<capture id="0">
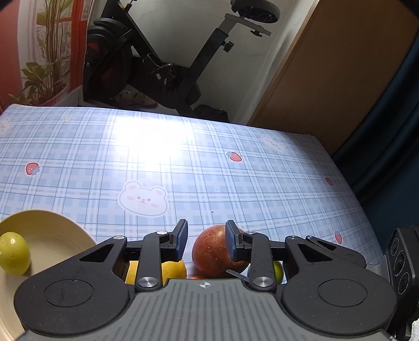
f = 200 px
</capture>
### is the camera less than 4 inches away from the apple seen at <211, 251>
No

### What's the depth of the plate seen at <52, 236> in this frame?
The camera is 6.3 inches from the plate seen at <52, 236>.

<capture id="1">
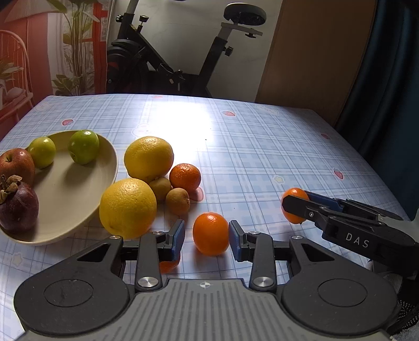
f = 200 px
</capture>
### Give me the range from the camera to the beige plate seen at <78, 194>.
It's 7.9 inches away.

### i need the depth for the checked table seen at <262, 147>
About 13.4 inches from the camera.

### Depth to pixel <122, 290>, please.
2.1 inches or so.

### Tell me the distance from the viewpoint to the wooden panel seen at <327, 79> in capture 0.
Roughly 16.5 inches from the viewpoint.

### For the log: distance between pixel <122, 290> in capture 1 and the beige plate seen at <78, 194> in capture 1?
I'd say 7.6 inches.

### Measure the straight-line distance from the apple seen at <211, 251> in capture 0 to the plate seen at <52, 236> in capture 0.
I'd say 6.9 inches.

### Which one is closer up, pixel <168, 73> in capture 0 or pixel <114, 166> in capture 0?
Should be pixel <114, 166> in capture 0.

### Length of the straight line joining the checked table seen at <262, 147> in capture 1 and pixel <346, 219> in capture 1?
Approximately 9.0 inches.

